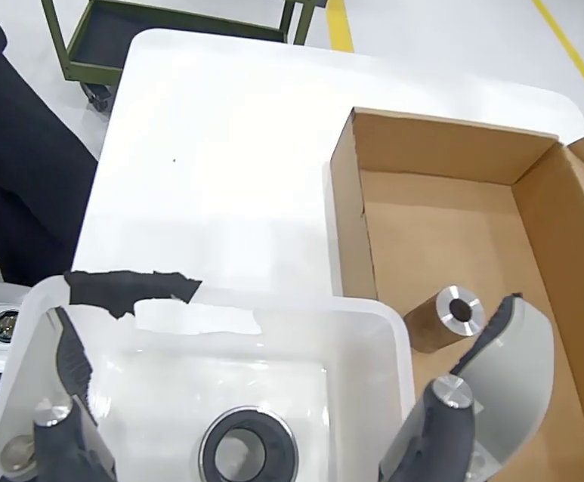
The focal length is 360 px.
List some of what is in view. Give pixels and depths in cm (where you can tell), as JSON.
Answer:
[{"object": "metal sleeve", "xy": [440, 322], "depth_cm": 25.2}, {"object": "black ring", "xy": [284, 456]}, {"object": "clear plastic tray", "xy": [325, 310]}, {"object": "cardboard box", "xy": [579, 404], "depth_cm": 28.8}]

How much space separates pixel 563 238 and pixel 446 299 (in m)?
0.165

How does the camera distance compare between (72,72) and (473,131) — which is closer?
(473,131)

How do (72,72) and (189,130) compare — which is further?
(72,72)

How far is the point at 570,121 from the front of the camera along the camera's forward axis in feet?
1.623

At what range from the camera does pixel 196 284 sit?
178 millimetres

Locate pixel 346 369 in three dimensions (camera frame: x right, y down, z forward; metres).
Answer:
(0.037, 0.090, 0.246)

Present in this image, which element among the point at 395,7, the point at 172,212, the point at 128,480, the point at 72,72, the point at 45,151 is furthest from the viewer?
the point at 395,7

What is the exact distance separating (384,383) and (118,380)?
0.179 m

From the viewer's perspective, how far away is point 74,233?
53.2 centimetres

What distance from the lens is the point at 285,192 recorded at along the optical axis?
0.351m

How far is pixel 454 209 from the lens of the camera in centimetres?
37.4

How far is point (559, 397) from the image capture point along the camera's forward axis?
288 millimetres

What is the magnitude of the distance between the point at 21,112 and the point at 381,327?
1.604ft

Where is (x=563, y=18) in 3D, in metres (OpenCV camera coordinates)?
(1.569, -1.291, 2.201)

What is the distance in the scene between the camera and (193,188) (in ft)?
1.096

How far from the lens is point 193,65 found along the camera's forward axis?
1.384 feet

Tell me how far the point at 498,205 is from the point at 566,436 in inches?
8.80
